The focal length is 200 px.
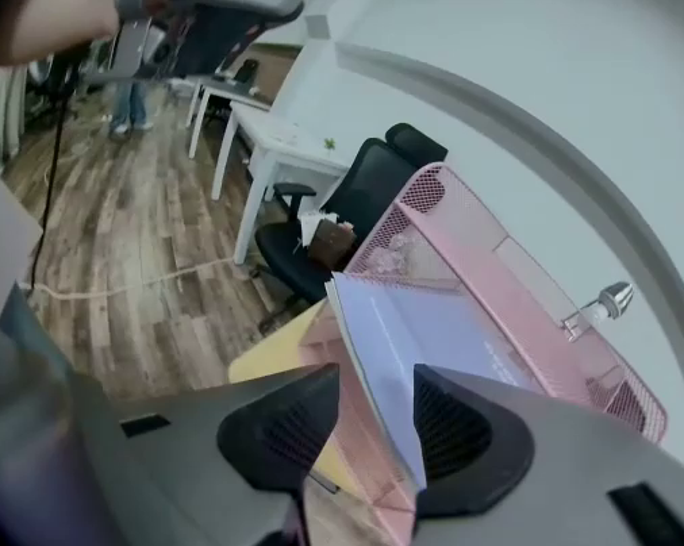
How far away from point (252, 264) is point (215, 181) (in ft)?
2.693

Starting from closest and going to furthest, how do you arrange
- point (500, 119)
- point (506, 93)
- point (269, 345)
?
1. point (269, 345)
2. point (506, 93)
3. point (500, 119)

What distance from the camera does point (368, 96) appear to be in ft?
3.683

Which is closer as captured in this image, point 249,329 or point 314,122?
point 249,329

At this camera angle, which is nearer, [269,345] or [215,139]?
[269,345]

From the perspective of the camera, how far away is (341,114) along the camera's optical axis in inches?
51.02

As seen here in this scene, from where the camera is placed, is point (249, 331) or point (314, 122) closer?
point (249, 331)

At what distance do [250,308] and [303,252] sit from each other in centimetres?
47.9

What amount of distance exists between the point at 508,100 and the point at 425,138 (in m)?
0.455

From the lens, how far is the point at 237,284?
1.186 metres

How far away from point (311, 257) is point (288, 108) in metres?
1.467

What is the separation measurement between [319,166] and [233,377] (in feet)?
3.579

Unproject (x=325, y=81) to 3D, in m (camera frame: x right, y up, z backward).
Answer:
(-0.203, 1.592, -1.332)

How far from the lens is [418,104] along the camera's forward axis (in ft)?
3.012

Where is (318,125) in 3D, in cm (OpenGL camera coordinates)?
(-23.2, 121.6, -147.0)

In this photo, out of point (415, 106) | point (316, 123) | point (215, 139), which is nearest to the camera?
point (415, 106)

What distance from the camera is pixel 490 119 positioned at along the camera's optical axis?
2.266 feet

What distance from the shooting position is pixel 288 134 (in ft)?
3.431

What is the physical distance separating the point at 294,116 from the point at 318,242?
4.476 feet

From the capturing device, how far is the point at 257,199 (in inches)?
40.03

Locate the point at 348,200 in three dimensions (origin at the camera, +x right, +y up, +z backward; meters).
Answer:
(0.028, 0.412, -1.122)

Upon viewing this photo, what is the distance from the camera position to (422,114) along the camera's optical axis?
0.917 m

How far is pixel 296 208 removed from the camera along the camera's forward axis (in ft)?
3.446
